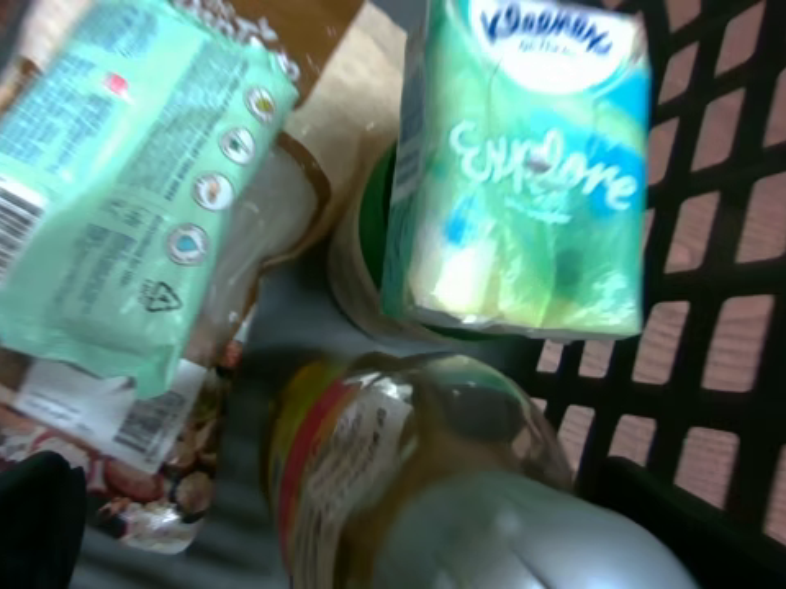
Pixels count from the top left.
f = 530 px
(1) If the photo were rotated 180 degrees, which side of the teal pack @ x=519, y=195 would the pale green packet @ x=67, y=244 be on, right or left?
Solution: right
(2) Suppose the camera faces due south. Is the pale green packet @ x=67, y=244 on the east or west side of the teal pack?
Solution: east
